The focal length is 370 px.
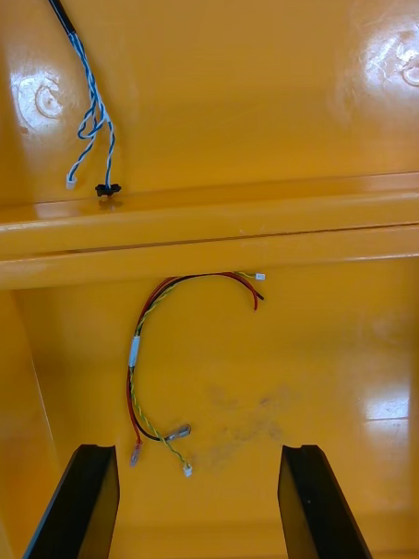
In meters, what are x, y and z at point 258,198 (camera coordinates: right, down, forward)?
(0.023, -0.038, 0.172)

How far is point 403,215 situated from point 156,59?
152mm

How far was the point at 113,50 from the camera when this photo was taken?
0.196 metres

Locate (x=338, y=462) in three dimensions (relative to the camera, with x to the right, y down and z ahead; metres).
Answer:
(0.099, 0.141, 0.280)

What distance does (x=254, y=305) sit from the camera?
0.790ft

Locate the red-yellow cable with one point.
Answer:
[134, 351]

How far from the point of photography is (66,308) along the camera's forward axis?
239 mm

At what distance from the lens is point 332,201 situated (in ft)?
0.531

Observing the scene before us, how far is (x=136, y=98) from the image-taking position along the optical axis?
0.203 metres

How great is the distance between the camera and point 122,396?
10.18 inches

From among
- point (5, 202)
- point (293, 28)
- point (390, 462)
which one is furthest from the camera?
point (390, 462)

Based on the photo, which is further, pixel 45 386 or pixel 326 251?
pixel 45 386

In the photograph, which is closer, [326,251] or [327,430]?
[326,251]

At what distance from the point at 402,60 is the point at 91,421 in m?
0.303

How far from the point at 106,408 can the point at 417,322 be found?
224 millimetres

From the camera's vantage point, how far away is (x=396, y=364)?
0.255 metres

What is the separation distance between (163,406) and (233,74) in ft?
0.719

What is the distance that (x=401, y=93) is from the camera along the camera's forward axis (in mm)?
206
